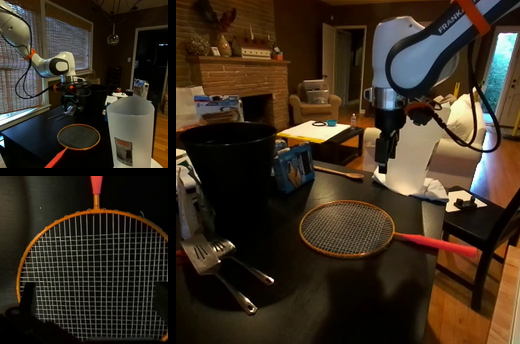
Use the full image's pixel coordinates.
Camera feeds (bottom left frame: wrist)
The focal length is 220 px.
(1) Could you estimate how far the spot at [84, 225] is from the camera? Roughly is fine.
Solution: 369 mm.
(2) The spot at [24, 182] nearer to the lens than the spot at [120, 318]?
Solution: Yes.
(3) How far does the spot at [45, 193] lie from the point of view of this shot? Roughly is fine.
Solution: 355 mm.
(4) How far off is the spot at [122, 261] from whoever took this picture? Roughly is fine.
Solution: 383 mm.
(5) depth of the spot at [98, 240]
Roughly is fine.
Solution: 376 mm.
(6) What is the depth value of the spot at [127, 284]? Roughly is fine.
Solution: 394 mm.
